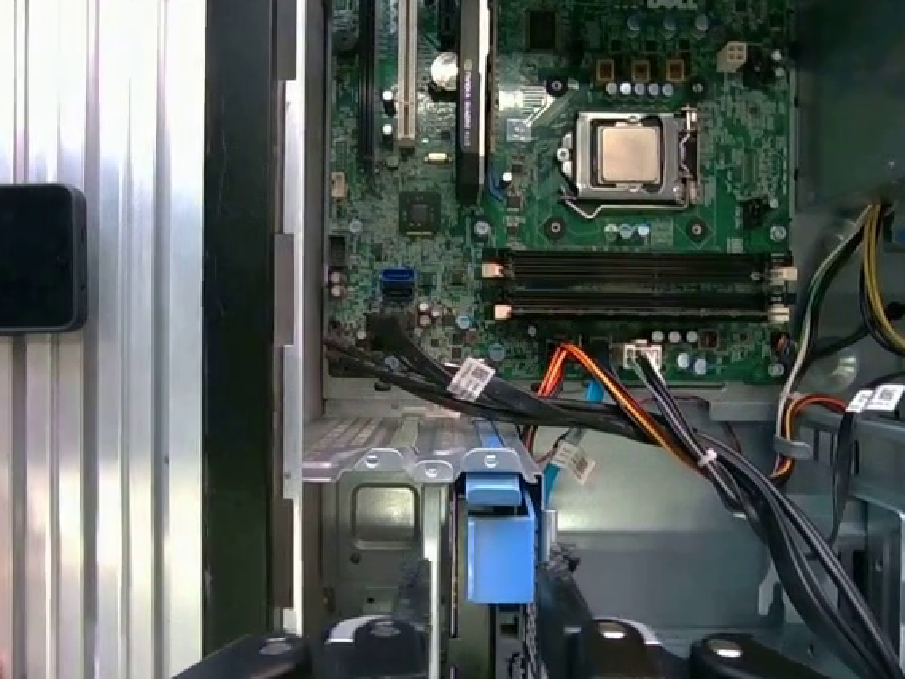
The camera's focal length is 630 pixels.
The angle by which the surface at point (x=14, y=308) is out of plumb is 87°.
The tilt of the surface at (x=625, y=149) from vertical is 89°.
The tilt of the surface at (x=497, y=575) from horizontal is 1°.
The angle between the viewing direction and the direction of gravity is 1°.
